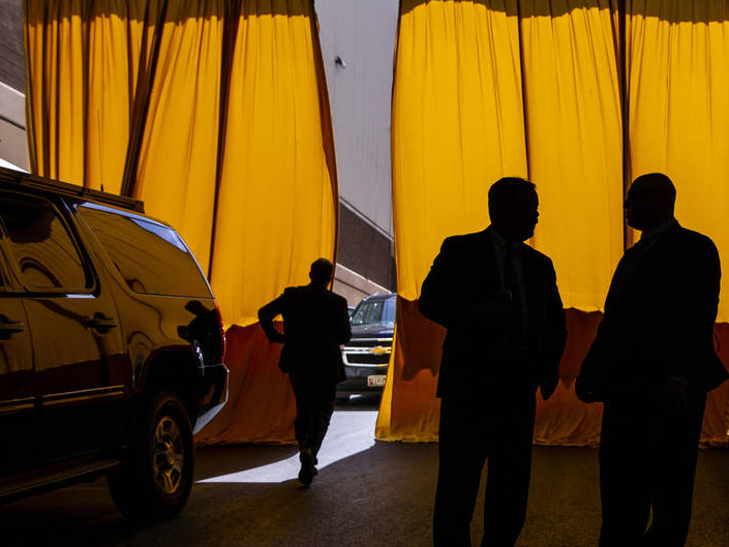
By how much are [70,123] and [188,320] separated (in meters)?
5.14

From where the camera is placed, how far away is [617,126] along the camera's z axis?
1017 centimetres

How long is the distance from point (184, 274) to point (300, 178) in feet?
12.5

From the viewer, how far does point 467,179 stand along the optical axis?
10285 millimetres

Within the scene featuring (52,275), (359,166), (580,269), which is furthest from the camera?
(359,166)

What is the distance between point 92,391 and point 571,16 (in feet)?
23.7

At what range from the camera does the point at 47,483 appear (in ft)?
15.7

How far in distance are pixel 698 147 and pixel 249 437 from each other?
224 inches

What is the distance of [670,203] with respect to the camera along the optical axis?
14.4 ft

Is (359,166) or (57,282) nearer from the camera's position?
(57,282)

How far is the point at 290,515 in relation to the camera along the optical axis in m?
6.33

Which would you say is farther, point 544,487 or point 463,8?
point 463,8

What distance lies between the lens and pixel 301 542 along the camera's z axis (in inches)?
217

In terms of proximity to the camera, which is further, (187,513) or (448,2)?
(448,2)

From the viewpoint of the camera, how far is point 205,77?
35.1ft

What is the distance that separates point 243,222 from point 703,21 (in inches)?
215

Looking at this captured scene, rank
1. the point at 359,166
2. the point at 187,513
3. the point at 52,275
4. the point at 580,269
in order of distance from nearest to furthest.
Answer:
the point at 52,275 → the point at 187,513 → the point at 580,269 → the point at 359,166

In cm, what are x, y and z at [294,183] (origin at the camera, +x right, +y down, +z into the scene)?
(-77, -99, 1046)

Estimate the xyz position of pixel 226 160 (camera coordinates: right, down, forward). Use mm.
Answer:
(-1516, -1243, 10530)

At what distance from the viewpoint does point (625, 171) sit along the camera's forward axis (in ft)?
33.5

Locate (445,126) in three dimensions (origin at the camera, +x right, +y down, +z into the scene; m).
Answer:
(0.88, -1.60, 10.37)

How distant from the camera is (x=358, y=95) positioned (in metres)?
32.2

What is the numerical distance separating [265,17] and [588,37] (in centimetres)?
359
